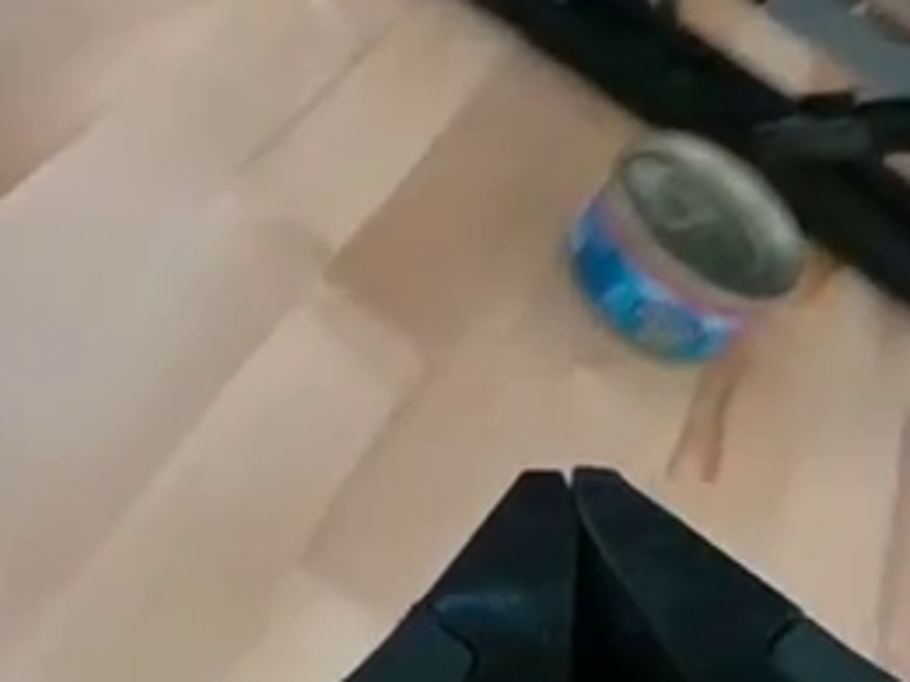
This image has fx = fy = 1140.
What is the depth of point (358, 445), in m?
0.358
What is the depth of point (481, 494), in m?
0.368
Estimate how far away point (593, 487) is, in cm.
10.3
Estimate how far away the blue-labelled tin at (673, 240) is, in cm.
42.4
